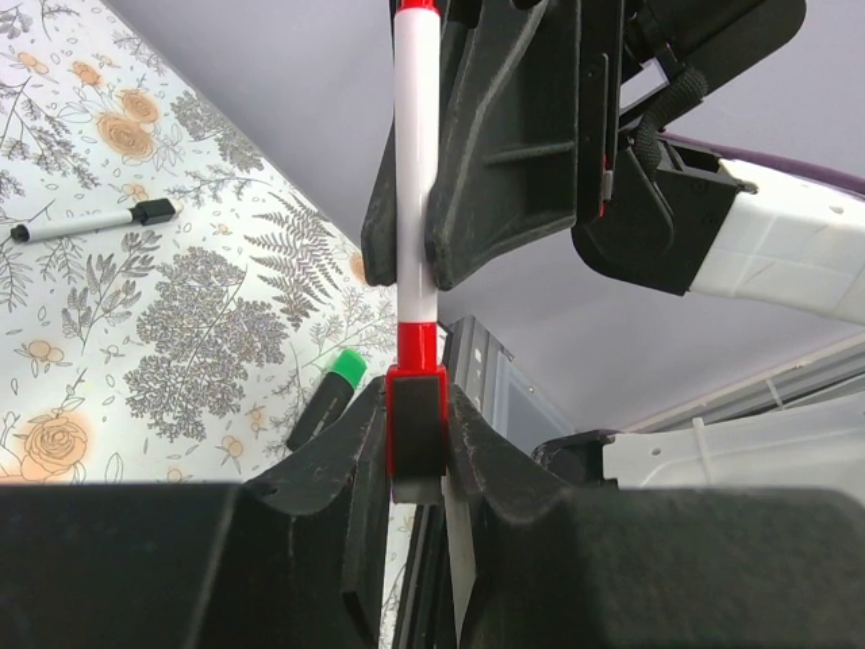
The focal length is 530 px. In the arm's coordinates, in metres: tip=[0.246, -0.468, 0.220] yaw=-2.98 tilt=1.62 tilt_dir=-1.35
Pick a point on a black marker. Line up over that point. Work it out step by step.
Black marker: pixel (338, 386)
Where the gripper would land: (107, 569)
Offset right in the image ≈ 0.102 m
Offset up in the image ≈ 0.159 m
Image right, in the arm's axes = (cos(yaw), sin(yaw)) = (cos(-2.98), sin(-2.98)) = (-0.987, -0.161)
Image up, in the arm's axes = (-sin(yaw), cos(yaw)) = (0.161, -0.987)
Move = offset right * image right + offset up * image up = 0.102 * (-0.987, -0.161) + 0.159 * (0.161, -0.987) = (-0.075, -0.173) m
Goal = tip + move = (0.246, -0.468) + (-0.075, -0.173) = (0.171, -0.641) m
Distance to move = sqrt((-0.075)^2 + (-0.173)^2) = 0.189 m
Already lined up (within 0.02 m)? 0.189 >= 0.02, so no
